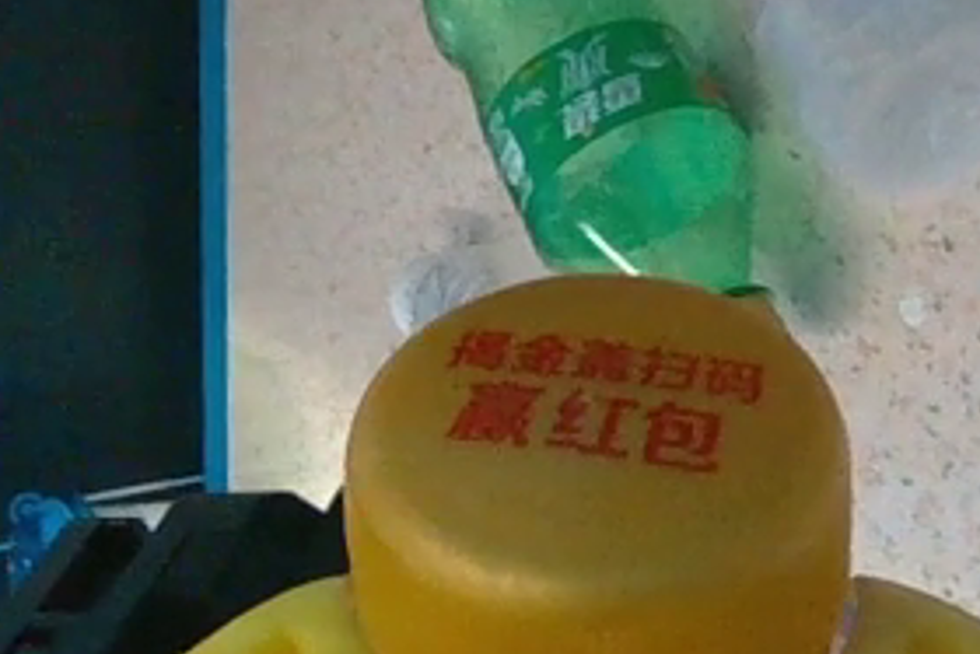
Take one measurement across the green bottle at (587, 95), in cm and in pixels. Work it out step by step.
Actual size: about 5.5 cm
Opposite edges: (490, 144), (684, 48)
Size in the image = sqrt((684 - 490)^2 + (144 - 48)^2) = 216 px
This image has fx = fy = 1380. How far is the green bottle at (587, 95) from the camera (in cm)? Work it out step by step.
Distance from the camera = focal length * actual size / size in the image = 1380 * 5.5 / 216 = 35.1 cm
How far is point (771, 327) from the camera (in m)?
0.082
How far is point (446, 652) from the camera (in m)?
0.069
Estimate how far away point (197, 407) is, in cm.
76.9
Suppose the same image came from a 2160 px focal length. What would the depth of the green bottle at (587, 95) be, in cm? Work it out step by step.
Distance from the camera = focal length * actual size / size in the image = 2160 * 5.5 / 216 = 55.0 cm
